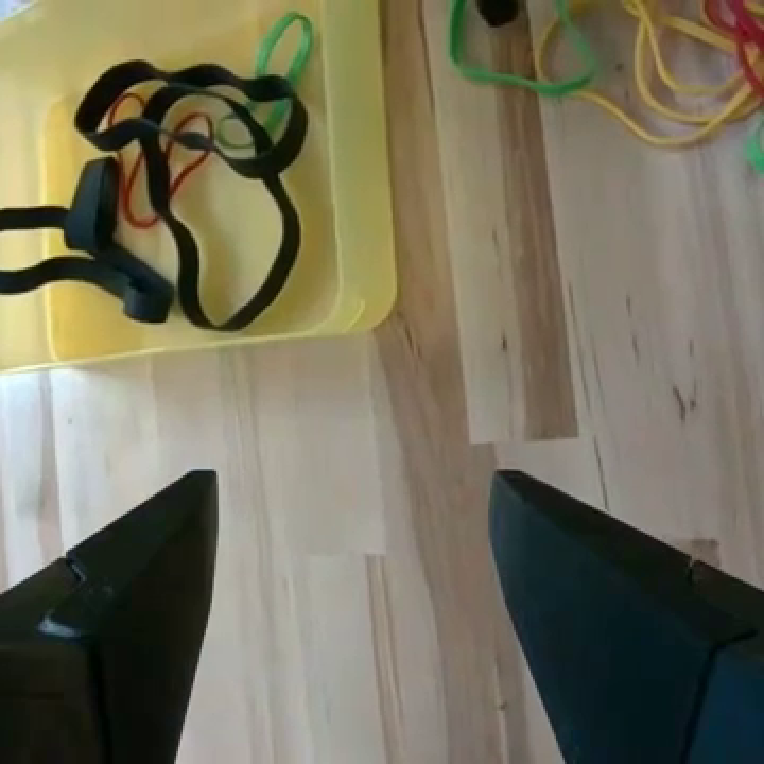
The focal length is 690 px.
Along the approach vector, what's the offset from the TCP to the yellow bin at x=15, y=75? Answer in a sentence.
Looking down the gripper's axis, the fingertips are behind the yellow bin at x=15, y=75 by 34.8 cm.
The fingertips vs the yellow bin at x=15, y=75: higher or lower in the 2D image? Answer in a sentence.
In the 2D image, the fingertips appear lower than the yellow bin at x=15, y=75.
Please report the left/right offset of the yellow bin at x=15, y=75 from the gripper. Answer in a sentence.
The left-right offset of the yellow bin at x=15, y=75 with respect to the end effector is 18.5 cm left.
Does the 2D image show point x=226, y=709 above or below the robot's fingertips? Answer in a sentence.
In the 2D image, point x=226, y=709 is below the robot's fingertips.
